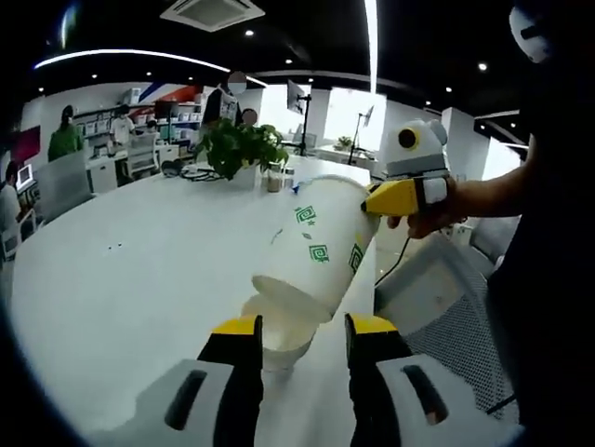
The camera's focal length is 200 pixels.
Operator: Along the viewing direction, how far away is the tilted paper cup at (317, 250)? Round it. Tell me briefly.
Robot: The tilted paper cup at (317, 250) appears at a camera distance of 0.12 m.
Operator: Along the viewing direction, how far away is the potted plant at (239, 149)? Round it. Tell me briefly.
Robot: The potted plant at (239, 149) appears at a camera distance of 0.67 m.
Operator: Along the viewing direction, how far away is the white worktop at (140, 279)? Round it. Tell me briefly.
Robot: The white worktop at (140, 279) appears at a camera distance of 0.27 m.
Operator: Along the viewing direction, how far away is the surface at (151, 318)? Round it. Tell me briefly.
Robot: The surface at (151, 318) appears at a camera distance of 0.21 m.
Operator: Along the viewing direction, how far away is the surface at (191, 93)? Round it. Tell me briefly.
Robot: The surface at (191, 93) appears at a camera distance of 4.29 m.
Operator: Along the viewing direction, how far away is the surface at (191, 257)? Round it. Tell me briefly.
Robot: The surface at (191, 257) appears at a camera distance of 0.37 m.
